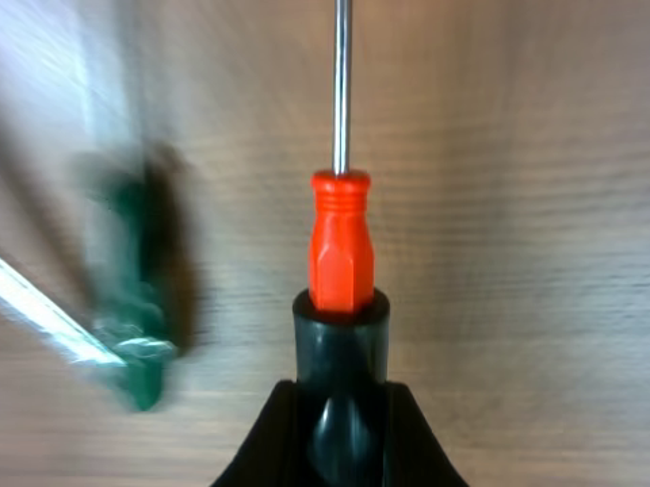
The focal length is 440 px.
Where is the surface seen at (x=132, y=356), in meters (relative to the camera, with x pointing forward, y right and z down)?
(0.130, -0.056, 0.033)

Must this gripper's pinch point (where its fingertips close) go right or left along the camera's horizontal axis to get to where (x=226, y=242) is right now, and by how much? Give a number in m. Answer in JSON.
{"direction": "left", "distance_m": 0.028}

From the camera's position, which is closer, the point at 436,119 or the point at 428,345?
the point at 436,119

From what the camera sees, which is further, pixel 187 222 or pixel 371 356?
pixel 187 222

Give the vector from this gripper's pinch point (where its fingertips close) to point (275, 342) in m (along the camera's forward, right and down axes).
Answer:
(0.029, -0.017, -0.007)

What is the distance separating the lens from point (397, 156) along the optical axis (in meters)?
0.096

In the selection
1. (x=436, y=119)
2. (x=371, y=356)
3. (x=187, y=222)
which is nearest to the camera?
(x=371, y=356)

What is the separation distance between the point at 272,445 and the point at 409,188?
0.060 meters

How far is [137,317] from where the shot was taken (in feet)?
0.402

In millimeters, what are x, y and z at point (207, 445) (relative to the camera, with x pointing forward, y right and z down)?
(148, -39, 68)

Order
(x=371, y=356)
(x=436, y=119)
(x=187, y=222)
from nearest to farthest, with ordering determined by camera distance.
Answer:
(x=371, y=356) < (x=436, y=119) < (x=187, y=222)

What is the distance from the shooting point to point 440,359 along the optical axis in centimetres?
11.8

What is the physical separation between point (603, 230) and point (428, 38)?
0.058 meters

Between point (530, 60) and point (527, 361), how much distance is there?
0.247 ft

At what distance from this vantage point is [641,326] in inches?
4.14

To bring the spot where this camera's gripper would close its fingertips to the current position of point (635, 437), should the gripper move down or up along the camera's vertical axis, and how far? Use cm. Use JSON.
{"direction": "down", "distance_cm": 2.1}

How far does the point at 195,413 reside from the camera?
0.142 metres

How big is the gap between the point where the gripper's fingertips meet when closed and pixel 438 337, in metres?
0.035

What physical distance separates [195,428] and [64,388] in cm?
4.5

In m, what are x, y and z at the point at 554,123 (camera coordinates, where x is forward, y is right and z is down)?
(0.088, 0.047, -0.025)

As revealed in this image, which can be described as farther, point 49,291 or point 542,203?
point 49,291

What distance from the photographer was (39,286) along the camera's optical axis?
0.128m

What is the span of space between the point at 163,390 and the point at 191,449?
0.027 metres

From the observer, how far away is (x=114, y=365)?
0.447 ft

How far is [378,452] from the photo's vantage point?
0.065m

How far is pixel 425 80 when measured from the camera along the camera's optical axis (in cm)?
8.8
